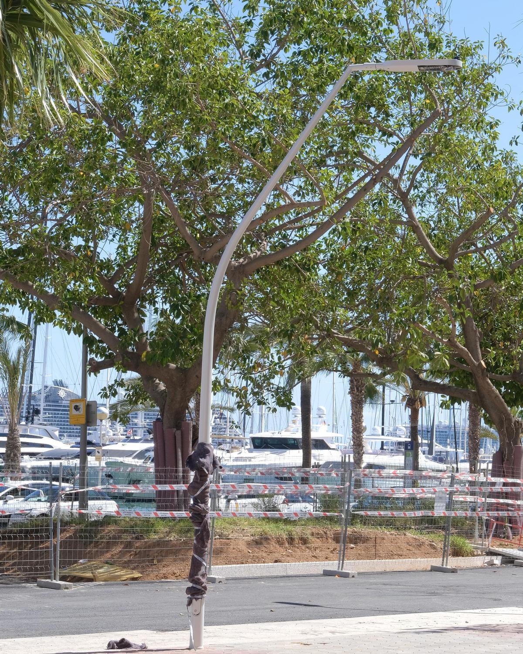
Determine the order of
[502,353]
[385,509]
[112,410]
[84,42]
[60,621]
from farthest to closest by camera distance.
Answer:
[112,410], [502,353], [385,509], [60,621], [84,42]

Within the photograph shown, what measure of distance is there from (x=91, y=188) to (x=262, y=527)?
298 inches

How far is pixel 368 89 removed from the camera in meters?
16.7

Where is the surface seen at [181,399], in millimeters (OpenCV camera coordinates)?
(-1696, 1539, 17172)

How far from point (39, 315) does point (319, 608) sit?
1029 centimetres

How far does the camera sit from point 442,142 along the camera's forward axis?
17266 mm

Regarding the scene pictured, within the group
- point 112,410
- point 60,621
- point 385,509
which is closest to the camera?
point 60,621

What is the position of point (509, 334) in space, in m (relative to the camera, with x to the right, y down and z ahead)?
(6.70, 0.21, 21.89)

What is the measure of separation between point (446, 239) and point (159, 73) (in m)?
9.90

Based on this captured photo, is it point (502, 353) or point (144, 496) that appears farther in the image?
point (502, 353)

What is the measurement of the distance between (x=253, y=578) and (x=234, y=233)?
759 centimetres

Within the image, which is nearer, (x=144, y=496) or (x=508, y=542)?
(x=144, y=496)

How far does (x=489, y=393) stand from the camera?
70.4 ft

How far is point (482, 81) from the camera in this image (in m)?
17.5

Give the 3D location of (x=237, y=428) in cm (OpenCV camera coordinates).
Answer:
(-59, 255, 2025)

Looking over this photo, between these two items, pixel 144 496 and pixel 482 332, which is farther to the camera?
pixel 482 332

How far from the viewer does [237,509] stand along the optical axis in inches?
640

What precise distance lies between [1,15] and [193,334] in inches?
374

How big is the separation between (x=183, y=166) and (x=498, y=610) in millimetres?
9224

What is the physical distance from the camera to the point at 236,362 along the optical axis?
19.7m

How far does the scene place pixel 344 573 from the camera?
46.9 ft

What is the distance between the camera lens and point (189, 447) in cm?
1722

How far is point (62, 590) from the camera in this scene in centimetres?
1226
